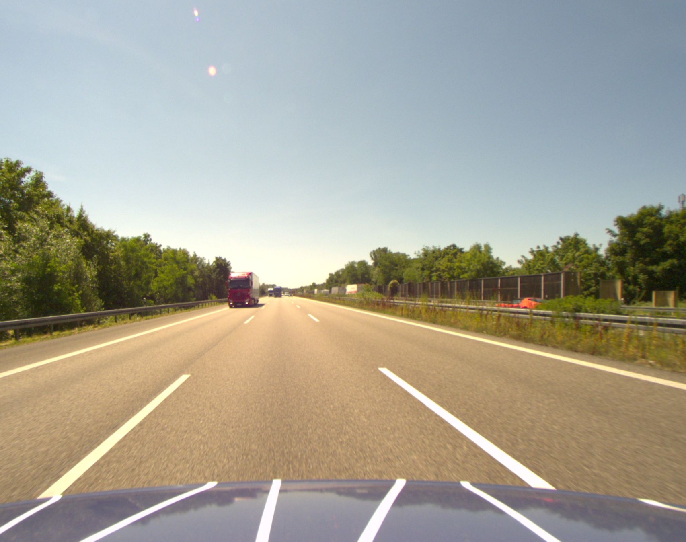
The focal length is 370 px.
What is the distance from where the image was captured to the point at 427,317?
19.0 m

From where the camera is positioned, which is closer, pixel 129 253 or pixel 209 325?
pixel 209 325

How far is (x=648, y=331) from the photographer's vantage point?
9.73 metres

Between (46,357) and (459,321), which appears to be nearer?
(46,357)

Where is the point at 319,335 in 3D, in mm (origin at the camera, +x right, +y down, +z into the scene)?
(-1030, 2406, 13515)

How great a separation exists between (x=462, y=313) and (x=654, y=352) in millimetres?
8132

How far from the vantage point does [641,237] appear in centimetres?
3733

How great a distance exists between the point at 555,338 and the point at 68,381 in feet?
39.2

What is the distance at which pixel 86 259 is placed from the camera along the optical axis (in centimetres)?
2273

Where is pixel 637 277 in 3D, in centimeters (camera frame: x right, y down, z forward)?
(2492, 78, 3750)

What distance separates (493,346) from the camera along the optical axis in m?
10.9

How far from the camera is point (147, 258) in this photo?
3057 cm

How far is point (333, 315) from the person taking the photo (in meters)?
23.9

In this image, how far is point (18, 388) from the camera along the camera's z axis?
567 cm

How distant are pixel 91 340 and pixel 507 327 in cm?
1494

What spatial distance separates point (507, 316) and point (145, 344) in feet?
41.0

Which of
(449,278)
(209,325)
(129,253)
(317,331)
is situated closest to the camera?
(317,331)

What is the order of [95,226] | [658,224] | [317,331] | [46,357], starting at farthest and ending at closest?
[658,224], [95,226], [317,331], [46,357]

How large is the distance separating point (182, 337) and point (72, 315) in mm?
7478

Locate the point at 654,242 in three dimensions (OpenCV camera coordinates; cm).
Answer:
(2550, -215, 3669)

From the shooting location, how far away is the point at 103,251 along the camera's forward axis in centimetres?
2445

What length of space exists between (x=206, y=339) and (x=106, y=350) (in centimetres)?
337

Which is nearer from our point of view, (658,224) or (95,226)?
(95,226)
